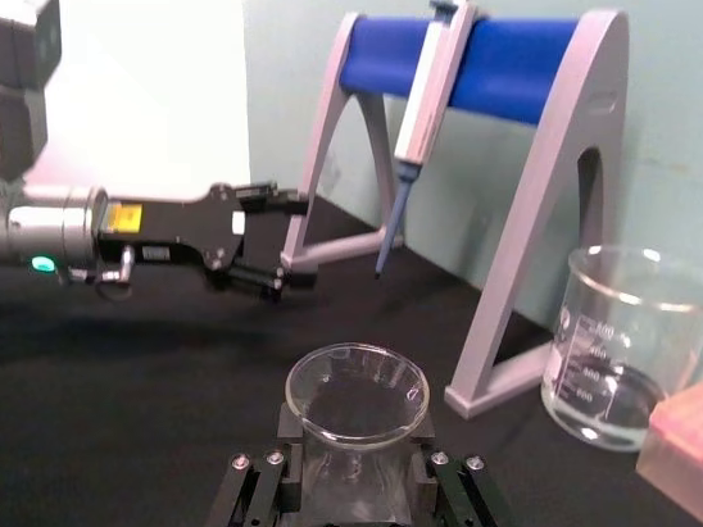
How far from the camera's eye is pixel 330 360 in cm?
16.2

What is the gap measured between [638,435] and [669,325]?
0.09m

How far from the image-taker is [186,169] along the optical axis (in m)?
1.03

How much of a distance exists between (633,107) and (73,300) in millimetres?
523

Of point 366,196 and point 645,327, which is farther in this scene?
point 366,196

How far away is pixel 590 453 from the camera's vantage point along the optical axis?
34.7 cm

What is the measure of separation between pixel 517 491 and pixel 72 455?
0.931ft

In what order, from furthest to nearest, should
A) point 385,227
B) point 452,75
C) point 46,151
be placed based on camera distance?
point 46,151 > point 385,227 > point 452,75

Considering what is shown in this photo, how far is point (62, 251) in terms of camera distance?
1.049 ft

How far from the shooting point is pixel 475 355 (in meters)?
0.36

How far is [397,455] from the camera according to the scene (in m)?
0.14

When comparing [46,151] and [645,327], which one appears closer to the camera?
[645,327]

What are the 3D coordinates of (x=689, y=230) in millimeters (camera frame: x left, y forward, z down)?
(-241, 368, -24)

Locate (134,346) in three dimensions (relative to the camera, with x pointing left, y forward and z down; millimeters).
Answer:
(188, 428, 72)

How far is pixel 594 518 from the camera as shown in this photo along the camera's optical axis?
301 millimetres

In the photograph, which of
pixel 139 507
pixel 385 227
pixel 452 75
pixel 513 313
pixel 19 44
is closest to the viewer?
pixel 19 44

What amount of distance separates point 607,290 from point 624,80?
5.22 inches

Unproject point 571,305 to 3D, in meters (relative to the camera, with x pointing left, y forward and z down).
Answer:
(-0.147, 0.344, 0.028)

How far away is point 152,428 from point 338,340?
17.3cm

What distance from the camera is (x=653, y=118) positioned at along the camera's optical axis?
0.37 metres

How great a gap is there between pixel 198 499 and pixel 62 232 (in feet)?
0.61

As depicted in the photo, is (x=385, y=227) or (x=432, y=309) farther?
(x=385, y=227)

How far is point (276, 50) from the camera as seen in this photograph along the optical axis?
870mm
